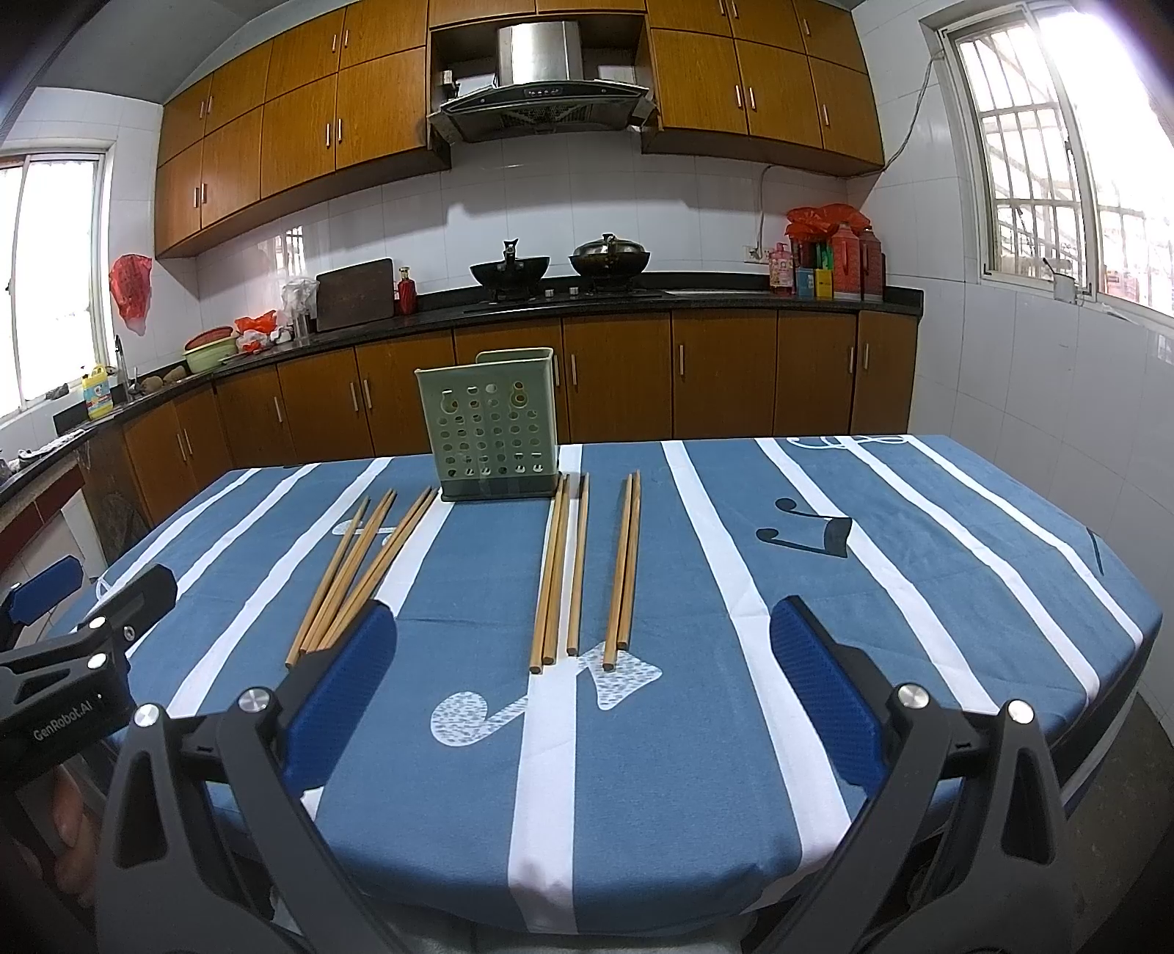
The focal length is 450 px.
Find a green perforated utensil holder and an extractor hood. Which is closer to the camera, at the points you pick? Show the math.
Green perforated utensil holder: at (486, 412), depth: about 42.5 cm
Extractor hood: at (540, 94), depth: about 121.0 cm
Depths: 42.5 < 121.0
Closer: green perforated utensil holder
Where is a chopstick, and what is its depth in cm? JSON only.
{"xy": [340, 551], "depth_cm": 37.2}
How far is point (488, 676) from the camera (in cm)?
25.0
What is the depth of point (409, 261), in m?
1.823
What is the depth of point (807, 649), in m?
0.089
